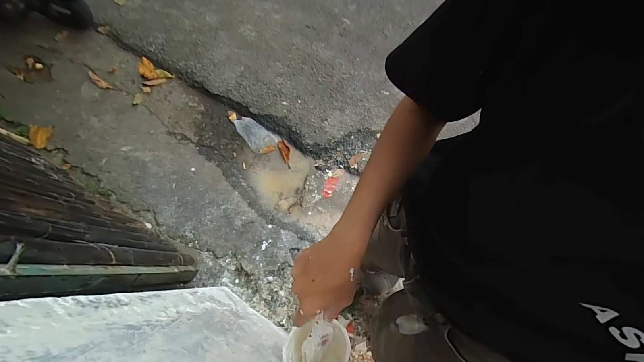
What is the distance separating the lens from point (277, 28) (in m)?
1.653

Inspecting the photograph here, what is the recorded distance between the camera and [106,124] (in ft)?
4.733

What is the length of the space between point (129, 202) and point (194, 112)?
551 millimetres

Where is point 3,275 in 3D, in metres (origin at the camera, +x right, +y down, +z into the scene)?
(-0.475, 0.140, 0.419)

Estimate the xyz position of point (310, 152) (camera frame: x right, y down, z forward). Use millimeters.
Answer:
(-57, -143, 1441)

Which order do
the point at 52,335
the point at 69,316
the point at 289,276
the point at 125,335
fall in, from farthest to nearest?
the point at 289,276, the point at 125,335, the point at 69,316, the point at 52,335

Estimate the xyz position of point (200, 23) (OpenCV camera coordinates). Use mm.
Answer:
(-715, -924, 1656)

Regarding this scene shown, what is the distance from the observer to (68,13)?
5.068 ft

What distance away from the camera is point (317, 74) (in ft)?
5.134

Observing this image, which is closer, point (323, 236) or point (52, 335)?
point (52, 335)

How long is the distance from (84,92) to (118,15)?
0.503 m

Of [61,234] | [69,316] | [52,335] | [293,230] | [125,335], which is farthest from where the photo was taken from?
[293,230]

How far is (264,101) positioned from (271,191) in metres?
0.498

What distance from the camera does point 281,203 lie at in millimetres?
1364

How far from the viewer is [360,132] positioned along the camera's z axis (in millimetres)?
1470

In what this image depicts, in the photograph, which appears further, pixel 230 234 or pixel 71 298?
pixel 230 234

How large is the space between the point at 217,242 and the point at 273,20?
1319 mm

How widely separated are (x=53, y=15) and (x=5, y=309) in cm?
192.7

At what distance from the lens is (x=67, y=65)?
5.086 ft

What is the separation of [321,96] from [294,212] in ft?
2.111

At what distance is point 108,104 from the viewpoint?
1485 mm

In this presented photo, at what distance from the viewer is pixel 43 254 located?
0.511 meters

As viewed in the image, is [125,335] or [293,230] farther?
[293,230]
